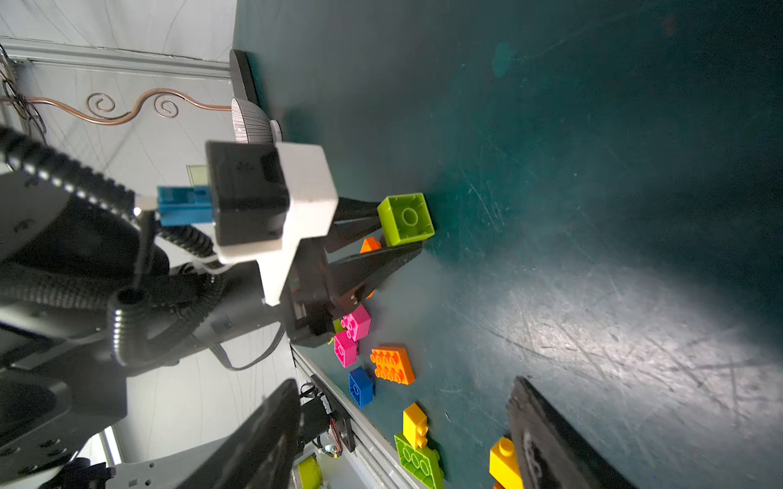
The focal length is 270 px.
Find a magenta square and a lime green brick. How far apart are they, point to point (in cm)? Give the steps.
Magenta square: at (357, 324), depth ~ 32.5 cm
Lime green brick: at (403, 212), depth ~ 19.9 cm
Offset across the image ~ 12.5 cm
Depth offset = 32.5 - 19.9 = 12.6 cm
Straight-line distance = sqrt(offset across the image**2 + depth offset**2) = sqrt(12.5**2 + 12.6**2) = 17.7 cm
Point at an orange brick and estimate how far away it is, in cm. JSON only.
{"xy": [390, 357], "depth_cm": 28.8}
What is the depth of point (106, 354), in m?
0.172
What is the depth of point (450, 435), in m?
0.245
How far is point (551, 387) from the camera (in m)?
0.157
